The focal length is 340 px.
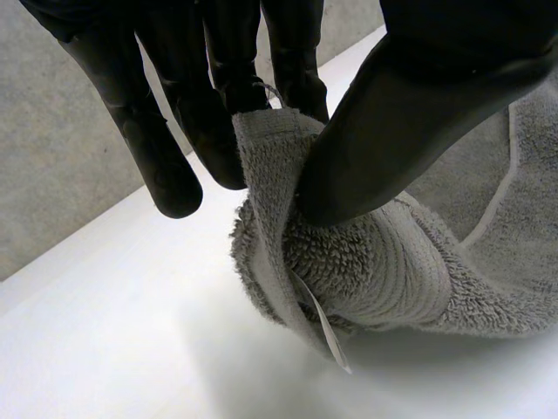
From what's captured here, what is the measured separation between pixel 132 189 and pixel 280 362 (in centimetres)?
57.7

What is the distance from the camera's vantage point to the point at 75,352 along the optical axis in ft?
1.27

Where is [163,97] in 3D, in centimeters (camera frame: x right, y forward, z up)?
(-24.0, 70.2, 23.7)

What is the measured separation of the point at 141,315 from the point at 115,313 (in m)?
0.05

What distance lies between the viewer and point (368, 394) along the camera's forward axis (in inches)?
8.79

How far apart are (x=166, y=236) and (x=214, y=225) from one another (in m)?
0.09

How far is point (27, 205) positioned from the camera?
634mm

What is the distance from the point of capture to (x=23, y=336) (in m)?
0.46

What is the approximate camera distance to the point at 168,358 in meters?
0.32

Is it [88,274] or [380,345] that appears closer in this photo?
[380,345]

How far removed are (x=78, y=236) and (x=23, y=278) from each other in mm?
115

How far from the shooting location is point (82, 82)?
0.62m

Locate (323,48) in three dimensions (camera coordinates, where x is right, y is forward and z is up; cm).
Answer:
(11.1, 87.2, 42.0)

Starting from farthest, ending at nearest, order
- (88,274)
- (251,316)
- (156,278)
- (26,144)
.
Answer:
(26,144)
(88,274)
(156,278)
(251,316)

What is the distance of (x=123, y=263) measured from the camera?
1.649 feet

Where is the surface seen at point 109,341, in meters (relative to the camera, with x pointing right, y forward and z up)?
(-0.189, 0.377, -0.144)

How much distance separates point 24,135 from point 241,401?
24.20 inches

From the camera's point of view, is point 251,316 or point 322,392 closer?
point 322,392

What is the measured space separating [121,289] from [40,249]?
1.116 ft

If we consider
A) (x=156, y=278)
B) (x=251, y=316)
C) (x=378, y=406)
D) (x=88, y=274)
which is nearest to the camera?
(x=378, y=406)

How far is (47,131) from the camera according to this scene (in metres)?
0.62

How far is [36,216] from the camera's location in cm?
64.6

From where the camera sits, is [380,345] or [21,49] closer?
[380,345]
